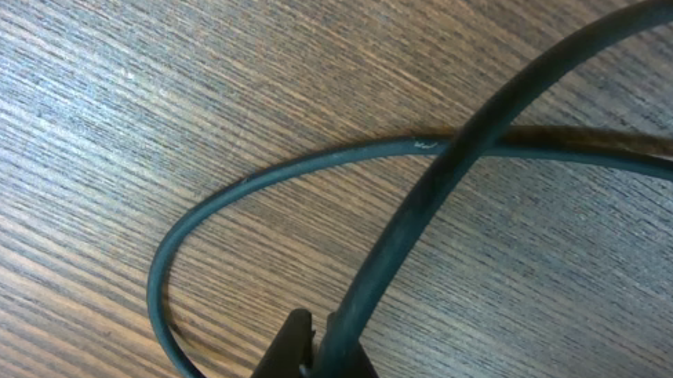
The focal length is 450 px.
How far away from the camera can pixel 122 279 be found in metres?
0.12

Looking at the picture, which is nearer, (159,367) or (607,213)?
(607,213)

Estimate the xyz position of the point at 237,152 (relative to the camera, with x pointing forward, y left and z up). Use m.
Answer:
(0.104, 0.023, 0.009)

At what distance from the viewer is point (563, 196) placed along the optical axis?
103 millimetres

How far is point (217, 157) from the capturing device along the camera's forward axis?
10.5cm

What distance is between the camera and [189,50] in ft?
0.31

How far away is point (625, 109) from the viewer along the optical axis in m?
0.09

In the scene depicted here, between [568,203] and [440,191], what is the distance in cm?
4.1

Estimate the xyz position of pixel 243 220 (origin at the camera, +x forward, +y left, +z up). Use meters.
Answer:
(0.113, 0.024, -0.008)

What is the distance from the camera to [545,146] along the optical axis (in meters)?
0.10

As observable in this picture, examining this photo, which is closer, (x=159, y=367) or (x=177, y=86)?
(x=177, y=86)

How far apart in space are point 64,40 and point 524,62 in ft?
0.32

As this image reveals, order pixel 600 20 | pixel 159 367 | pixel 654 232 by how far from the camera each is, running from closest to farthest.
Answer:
pixel 600 20 < pixel 654 232 < pixel 159 367

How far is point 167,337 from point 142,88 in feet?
0.25

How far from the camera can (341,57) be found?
92 millimetres

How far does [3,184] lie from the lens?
0.11 metres

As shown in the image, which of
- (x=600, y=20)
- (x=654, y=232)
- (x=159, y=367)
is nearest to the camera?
(x=600, y=20)

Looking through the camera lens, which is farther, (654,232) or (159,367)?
(159,367)

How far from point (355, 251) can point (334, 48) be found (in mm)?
51

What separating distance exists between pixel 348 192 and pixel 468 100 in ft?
0.11

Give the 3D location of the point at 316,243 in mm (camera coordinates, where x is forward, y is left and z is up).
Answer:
(114, 5, -14)

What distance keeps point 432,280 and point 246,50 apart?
73 mm

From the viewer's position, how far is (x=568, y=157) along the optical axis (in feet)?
0.32
